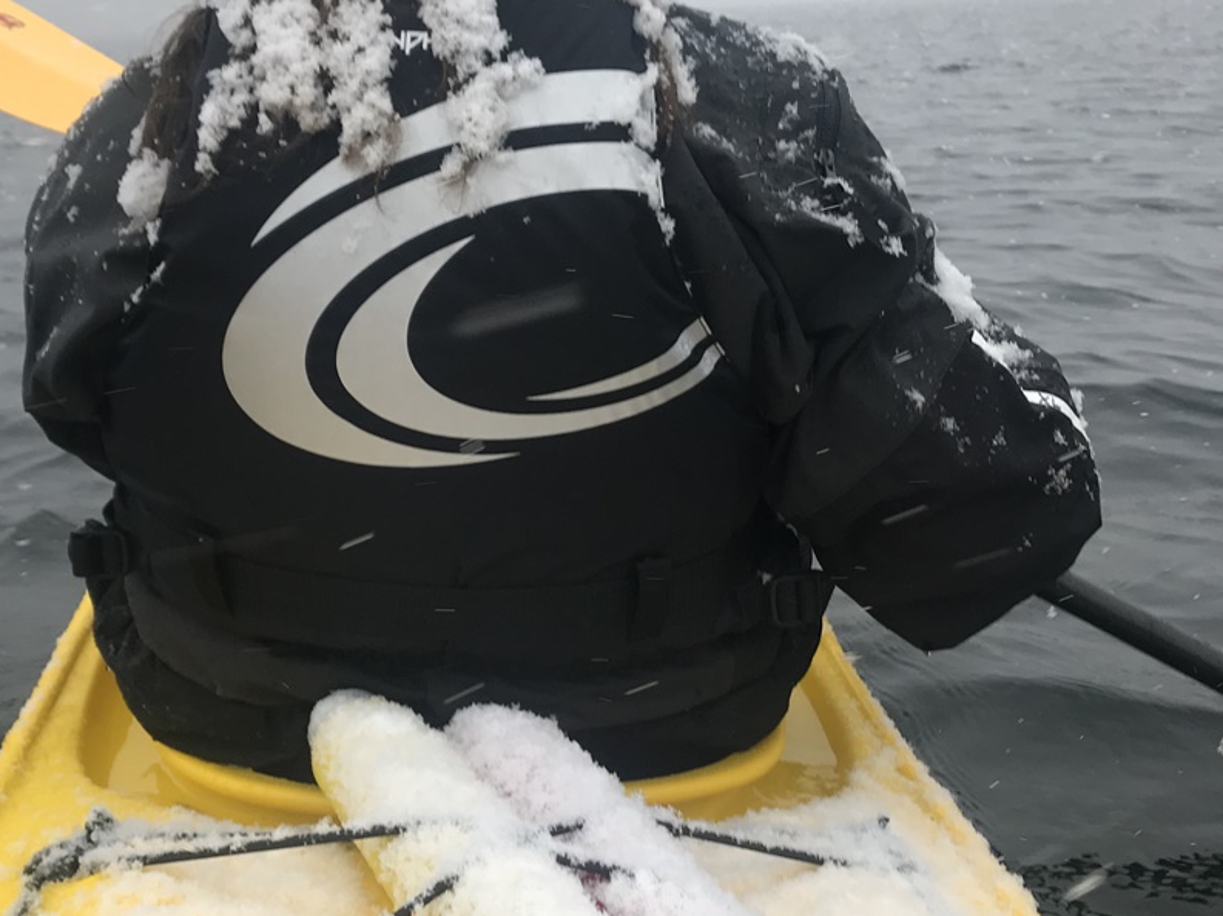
I'd like to know the width of the black strap on life jacket. A rough figure will do. 39 mm
Planning a pinch grasp: is the black buoyancy aid narrower than the 230 mm finger gap? No
